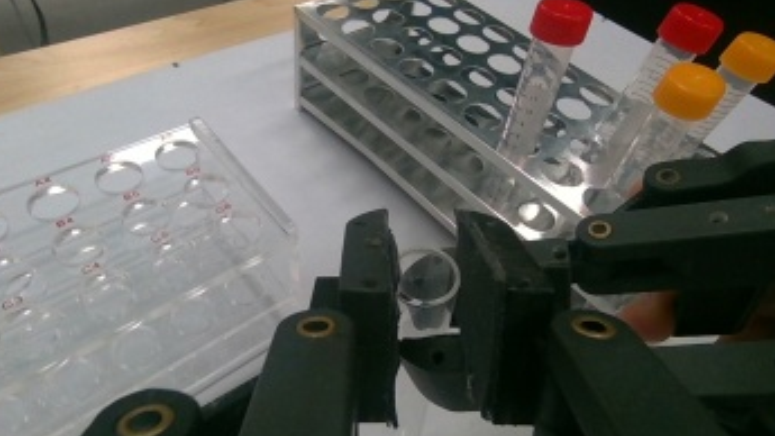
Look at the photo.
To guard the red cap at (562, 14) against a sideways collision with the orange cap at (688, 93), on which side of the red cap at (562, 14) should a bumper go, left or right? right
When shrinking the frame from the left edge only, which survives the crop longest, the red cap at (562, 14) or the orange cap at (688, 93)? the orange cap
